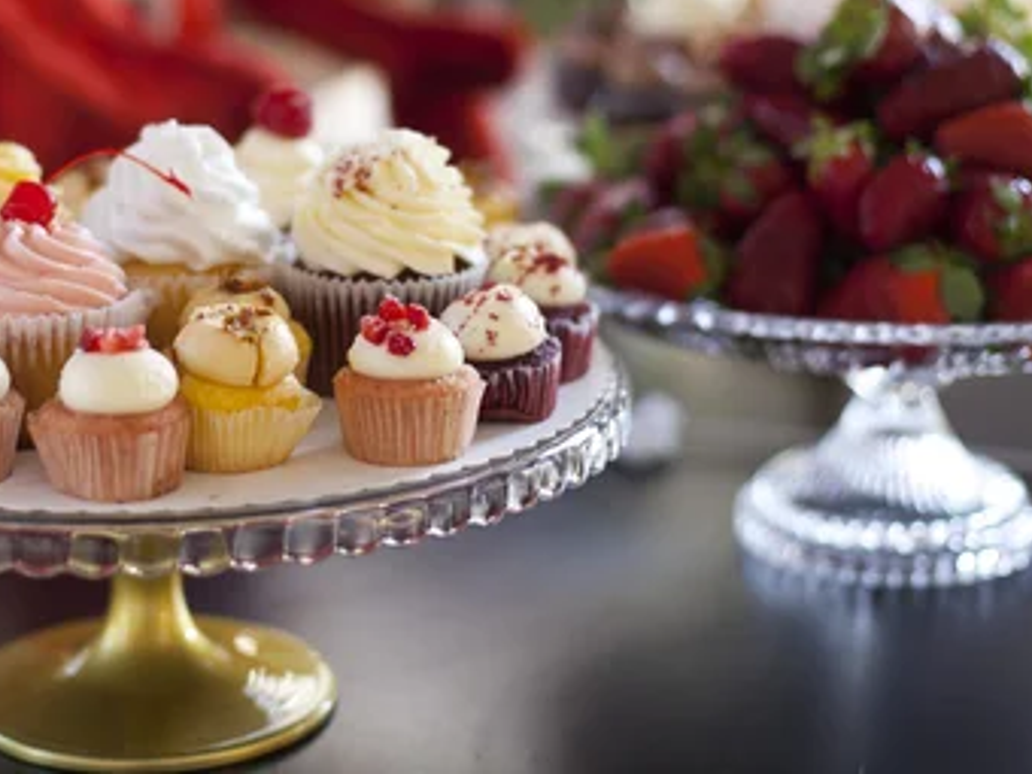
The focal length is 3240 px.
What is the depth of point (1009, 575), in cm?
110.2
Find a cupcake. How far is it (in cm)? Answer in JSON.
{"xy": [377, 241], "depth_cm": 99.7}
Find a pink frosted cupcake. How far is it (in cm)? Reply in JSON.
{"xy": [25, 286], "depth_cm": 95.6}
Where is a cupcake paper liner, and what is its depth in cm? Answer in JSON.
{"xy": [37, 338], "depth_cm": 95.6}
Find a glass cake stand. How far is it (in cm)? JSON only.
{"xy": [144, 560], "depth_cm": 90.0}
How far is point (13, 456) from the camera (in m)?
0.937
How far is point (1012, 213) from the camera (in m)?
1.072
